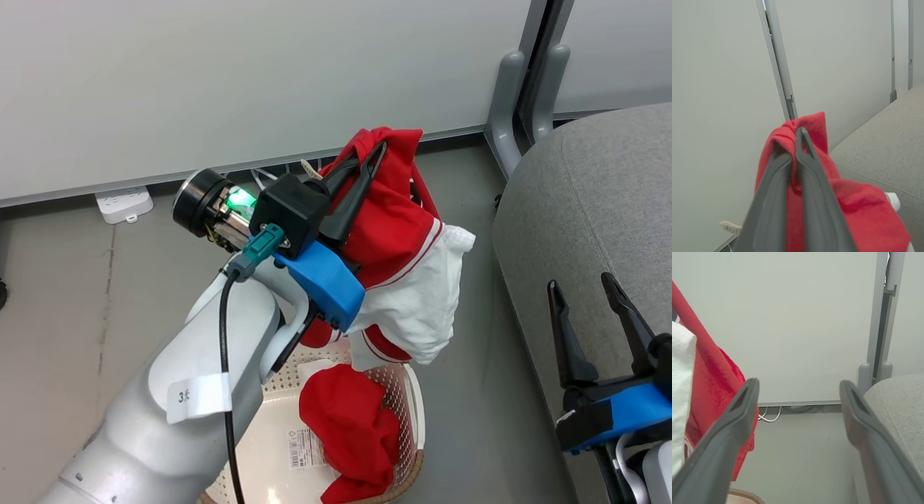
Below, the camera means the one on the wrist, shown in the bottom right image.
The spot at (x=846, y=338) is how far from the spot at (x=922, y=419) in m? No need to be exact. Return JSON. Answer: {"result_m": 0.43}
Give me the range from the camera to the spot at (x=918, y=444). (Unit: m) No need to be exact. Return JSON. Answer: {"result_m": 0.28}
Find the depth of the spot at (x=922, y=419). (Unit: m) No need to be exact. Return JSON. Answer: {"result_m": 0.31}
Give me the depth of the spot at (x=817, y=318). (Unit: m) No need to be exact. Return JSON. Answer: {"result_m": 0.66}
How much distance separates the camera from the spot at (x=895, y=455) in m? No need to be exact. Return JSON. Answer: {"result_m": 0.06}
